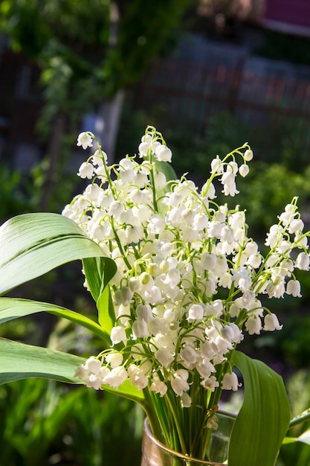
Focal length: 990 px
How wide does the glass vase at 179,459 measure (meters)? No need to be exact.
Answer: 0.06 m.
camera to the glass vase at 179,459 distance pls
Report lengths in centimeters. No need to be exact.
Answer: 65 cm.
